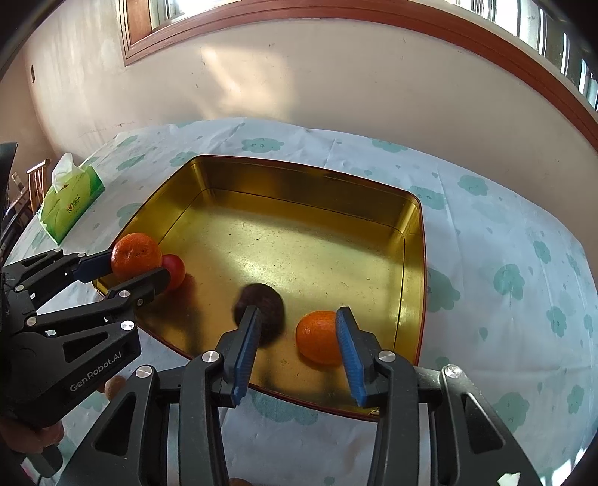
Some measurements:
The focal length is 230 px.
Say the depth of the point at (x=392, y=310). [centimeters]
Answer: Approx. 16.9 cm.
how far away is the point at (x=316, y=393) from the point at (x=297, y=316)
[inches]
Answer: Approx. 2.3 in.
